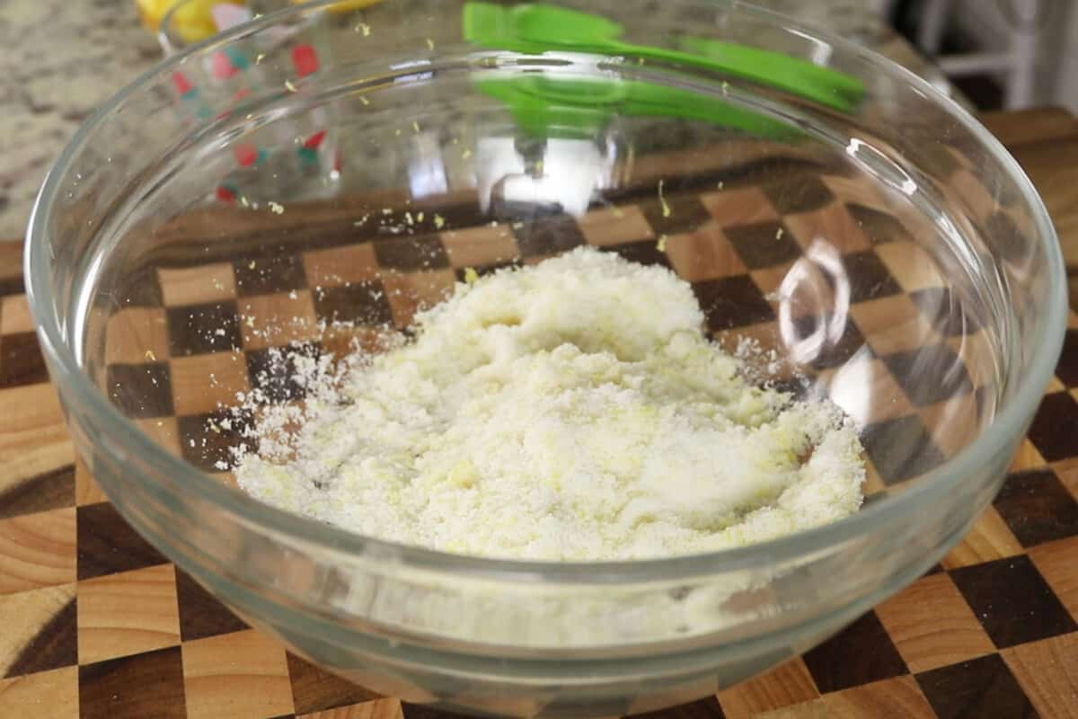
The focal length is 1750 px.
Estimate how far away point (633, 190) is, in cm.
50.4
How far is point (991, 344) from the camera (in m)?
0.426
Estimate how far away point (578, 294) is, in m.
0.483
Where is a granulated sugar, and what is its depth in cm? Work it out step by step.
Position in the image: (555, 426)
Edges: (258, 421), (857, 439)
Size in the image = √((857 - 258)² + (439 - 421)²) = 599 px
Real size ≈ 15.0 cm
Distance from the camera = focal length × real size / size in the image = 1750 × 15.0 / 599 = 43.8 cm
